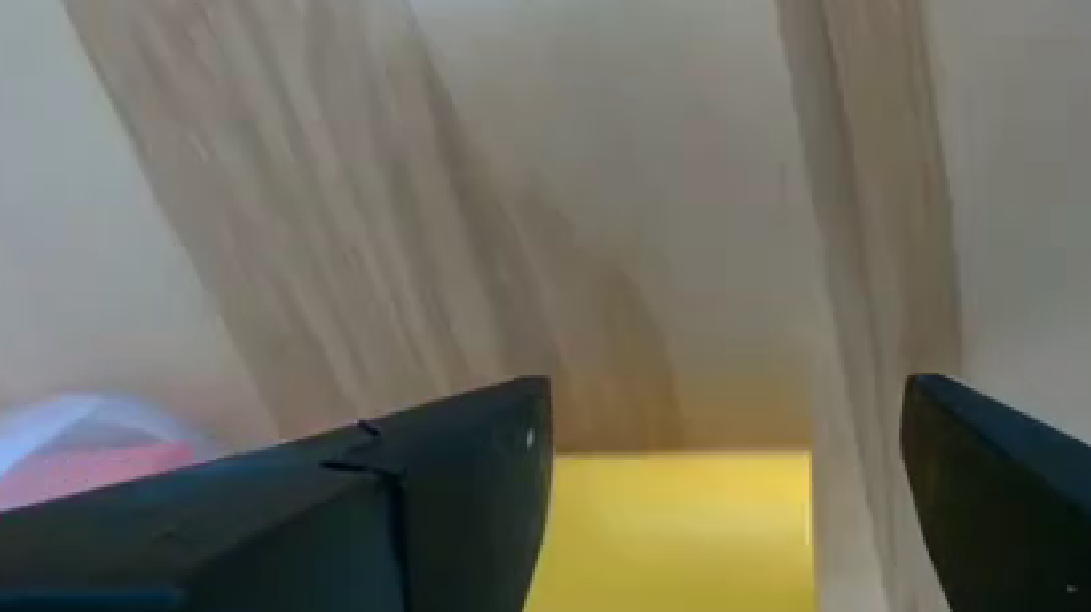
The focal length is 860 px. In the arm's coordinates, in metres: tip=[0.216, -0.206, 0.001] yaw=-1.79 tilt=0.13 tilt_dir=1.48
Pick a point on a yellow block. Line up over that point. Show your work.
Yellow block: at (674, 605)
Going straight down, the gripper lands at: (729, 416)
Offset right in the picture: about -0.006 m
Offset up in the picture: about -0.017 m
Picture right, in the arm's axes = (cos(yaw), sin(yaw)) = (cos(-1.79), sin(-1.79)) = (-0.217, -0.976)
Picture up, in the arm's axes = (-sin(yaw), cos(yaw)) = (0.976, -0.217)
Move = offset right * picture right + offset up * picture up = -0.006 * (-0.217, -0.976) + (-0.017) * (0.976, -0.217) = (-0.015, 0.010) m
New position = tip + move = (0.216, -0.206) + (-0.015, 0.010) = (0.201, -0.196) m
Distance to move = sqrt((-0.015)^2 + 0.010^2) = 0.018 m
Lined up before the move (within 0.02 m)? 0.018 < 0.02, so yes
